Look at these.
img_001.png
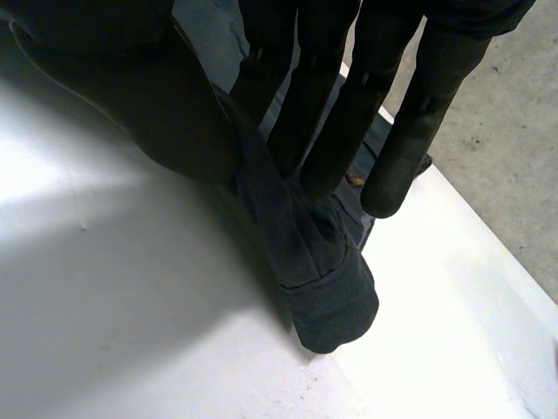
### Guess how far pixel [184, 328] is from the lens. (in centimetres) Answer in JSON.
{"estimate_cm": 13.4}

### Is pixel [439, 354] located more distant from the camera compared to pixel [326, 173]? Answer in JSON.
{"estimate": true}

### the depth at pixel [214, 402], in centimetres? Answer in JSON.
{"estimate_cm": 12.4}

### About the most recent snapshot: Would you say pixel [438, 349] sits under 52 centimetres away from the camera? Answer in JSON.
{"estimate": true}

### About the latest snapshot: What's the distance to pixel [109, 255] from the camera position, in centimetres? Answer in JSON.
{"estimate_cm": 13.4}

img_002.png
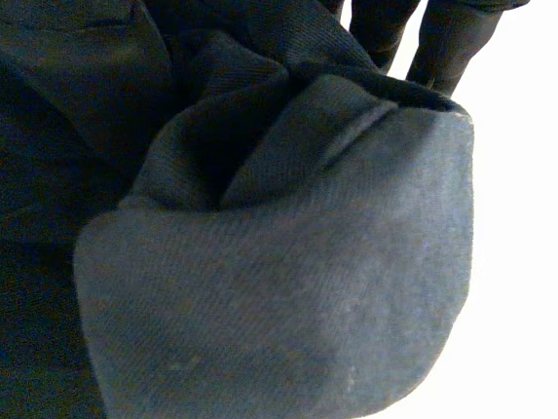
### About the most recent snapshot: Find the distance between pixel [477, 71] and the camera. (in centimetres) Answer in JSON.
{"estimate_cm": 63.7}

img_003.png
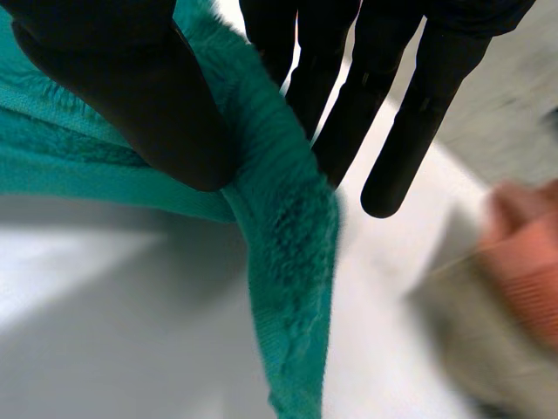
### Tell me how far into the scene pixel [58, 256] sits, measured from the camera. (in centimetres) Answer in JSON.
{"estimate_cm": 13.5}

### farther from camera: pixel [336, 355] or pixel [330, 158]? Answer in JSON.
{"estimate": "pixel [336, 355]"}

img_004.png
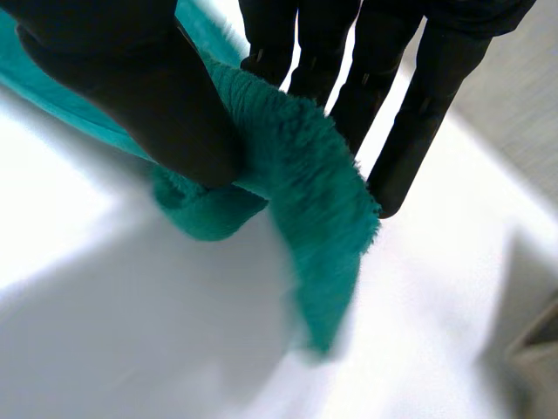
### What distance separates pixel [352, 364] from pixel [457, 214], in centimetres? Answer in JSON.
{"estimate_cm": 20.7}

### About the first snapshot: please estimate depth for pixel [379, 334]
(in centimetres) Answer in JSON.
{"estimate_cm": 21.0}

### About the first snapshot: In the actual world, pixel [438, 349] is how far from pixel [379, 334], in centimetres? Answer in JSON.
{"estimate_cm": 6.6}

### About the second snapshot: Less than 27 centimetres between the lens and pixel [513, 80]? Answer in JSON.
{"estimate": false}

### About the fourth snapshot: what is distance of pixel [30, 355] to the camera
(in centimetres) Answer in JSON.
{"estimate_cm": 10.7}

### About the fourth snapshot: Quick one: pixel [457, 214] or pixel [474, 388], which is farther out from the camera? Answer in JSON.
{"estimate": "pixel [457, 214]"}

